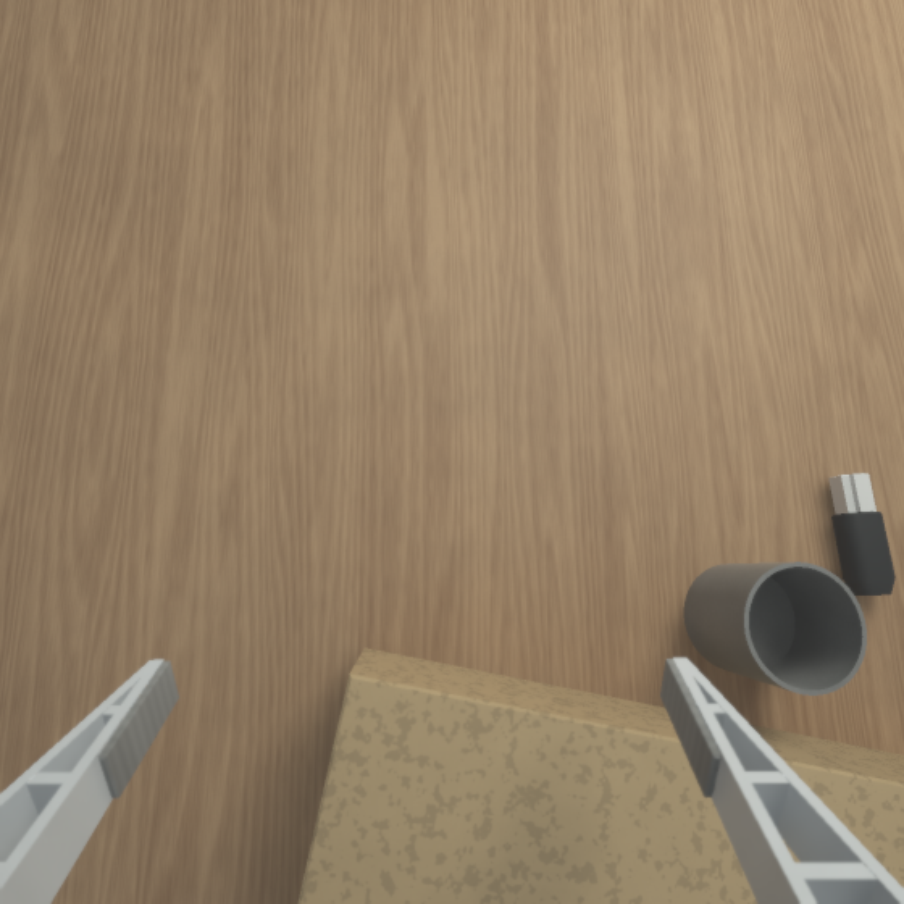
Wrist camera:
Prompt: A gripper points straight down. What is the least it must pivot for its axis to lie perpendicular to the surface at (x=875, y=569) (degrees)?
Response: roughly 2°

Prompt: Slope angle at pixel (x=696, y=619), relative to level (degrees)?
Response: roughly 90°

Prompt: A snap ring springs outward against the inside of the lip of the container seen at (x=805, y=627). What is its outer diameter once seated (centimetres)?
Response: roughly 3.7 cm

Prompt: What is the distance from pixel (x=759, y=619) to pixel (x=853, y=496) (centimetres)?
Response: roughly 6.2 cm

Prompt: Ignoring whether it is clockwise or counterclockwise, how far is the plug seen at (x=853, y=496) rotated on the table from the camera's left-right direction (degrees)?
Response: roughly 87°

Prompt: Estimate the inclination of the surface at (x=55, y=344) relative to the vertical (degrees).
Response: roughly 90°

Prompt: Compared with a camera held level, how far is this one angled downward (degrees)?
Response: roughly 77°

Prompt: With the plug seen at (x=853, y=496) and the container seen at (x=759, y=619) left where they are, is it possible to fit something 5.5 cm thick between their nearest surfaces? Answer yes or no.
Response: no

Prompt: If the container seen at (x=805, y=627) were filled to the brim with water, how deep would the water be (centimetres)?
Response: roughly 3.1 cm

